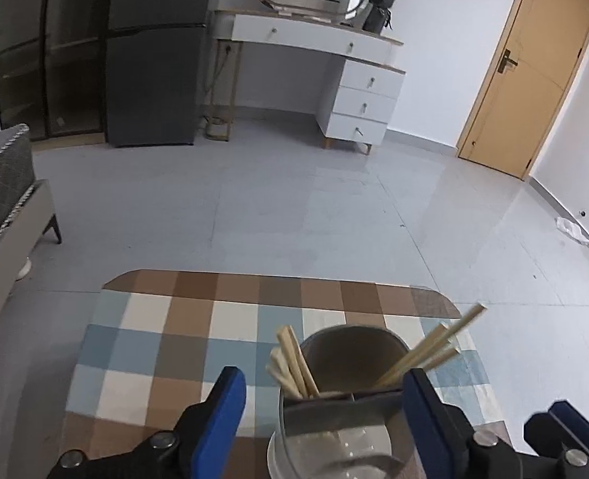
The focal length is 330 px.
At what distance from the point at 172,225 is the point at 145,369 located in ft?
2.71

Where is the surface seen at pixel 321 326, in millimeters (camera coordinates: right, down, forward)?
(38, 119, 443)

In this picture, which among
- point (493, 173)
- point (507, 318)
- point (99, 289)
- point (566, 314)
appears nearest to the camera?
point (99, 289)

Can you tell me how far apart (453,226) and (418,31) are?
1.36m

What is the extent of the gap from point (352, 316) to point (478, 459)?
1.350 ft

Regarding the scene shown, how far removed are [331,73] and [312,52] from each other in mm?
267

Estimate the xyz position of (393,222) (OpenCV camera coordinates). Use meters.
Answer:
(0.420, -0.078, 1.369)

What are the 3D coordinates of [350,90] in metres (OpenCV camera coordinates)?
(0.274, -0.791, 1.588)

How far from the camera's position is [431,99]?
6.863ft

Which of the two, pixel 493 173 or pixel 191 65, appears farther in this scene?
pixel 493 173

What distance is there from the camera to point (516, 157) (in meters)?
2.43

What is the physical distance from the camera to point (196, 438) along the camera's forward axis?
0.236 feet

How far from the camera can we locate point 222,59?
5.741 feet

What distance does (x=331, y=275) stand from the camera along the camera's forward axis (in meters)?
1.04

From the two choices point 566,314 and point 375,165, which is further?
point 375,165

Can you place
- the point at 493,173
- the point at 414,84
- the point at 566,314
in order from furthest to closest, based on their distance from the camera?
the point at 493,173
the point at 414,84
the point at 566,314

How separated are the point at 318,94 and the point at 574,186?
2.24 metres

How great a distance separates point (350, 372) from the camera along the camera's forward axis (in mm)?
237

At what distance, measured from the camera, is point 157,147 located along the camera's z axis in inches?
61.78

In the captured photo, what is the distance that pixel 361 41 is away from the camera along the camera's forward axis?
140.0 centimetres

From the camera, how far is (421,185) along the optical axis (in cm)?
176.1

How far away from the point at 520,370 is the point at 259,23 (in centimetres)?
176.3
